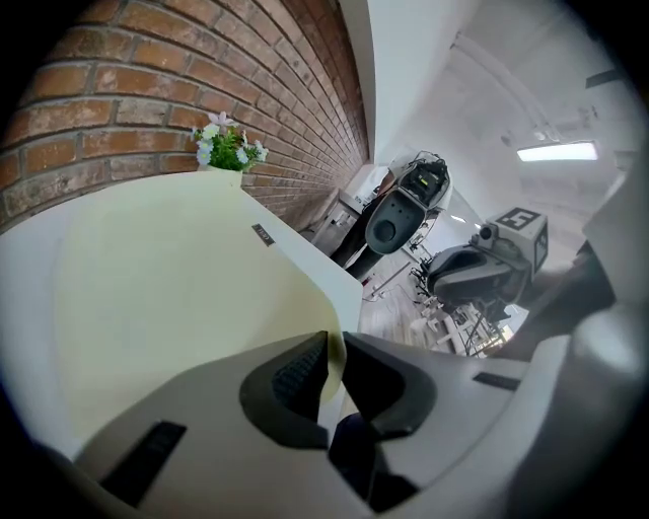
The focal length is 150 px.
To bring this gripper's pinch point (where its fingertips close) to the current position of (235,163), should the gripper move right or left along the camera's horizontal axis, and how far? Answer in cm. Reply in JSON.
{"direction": "left", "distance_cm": 23.2}

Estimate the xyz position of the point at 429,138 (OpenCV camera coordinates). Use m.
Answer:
(1.841, -2.187, 2.016)

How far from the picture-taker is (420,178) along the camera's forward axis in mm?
930

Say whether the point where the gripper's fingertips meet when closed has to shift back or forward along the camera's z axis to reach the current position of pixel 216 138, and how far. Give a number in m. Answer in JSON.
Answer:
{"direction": "forward", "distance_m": 0.118}

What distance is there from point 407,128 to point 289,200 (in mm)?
2759

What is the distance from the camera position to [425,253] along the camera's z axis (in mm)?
3524

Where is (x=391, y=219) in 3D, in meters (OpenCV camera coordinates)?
(0.424, -0.262, 0.943)

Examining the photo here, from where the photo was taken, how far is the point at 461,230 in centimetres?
305.2

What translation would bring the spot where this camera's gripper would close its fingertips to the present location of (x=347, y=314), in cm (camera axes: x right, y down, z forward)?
(3.7, 7.2, 22.1)

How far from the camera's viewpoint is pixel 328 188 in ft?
5.708

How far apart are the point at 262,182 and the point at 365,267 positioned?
3.865 ft

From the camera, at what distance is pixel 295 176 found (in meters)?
0.906

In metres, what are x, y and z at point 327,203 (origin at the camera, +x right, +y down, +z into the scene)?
(-0.005, -0.868, 2.277)

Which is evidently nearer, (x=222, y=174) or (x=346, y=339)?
(x=346, y=339)

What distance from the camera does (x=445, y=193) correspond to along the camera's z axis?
0.933 metres

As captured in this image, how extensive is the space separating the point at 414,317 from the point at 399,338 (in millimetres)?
729

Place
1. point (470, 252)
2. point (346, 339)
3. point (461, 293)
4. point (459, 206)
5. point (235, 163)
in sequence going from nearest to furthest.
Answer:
point (346, 339) < point (461, 293) < point (470, 252) < point (235, 163) < point (459, 206)

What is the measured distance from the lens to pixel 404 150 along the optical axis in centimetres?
234.9

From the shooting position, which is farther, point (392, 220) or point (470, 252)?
point (392, 220)

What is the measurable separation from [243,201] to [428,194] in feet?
3.794

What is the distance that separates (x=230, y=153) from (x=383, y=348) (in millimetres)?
434

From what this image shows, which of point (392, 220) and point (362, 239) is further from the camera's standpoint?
point (362, 239)

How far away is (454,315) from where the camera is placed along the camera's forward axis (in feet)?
8.178

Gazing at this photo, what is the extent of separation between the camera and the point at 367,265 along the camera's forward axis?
1477 mm

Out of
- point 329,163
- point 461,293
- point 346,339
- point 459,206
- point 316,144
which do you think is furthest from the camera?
point 459,206

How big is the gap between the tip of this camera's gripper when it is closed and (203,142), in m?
0.404

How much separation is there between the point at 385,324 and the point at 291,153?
1.916m
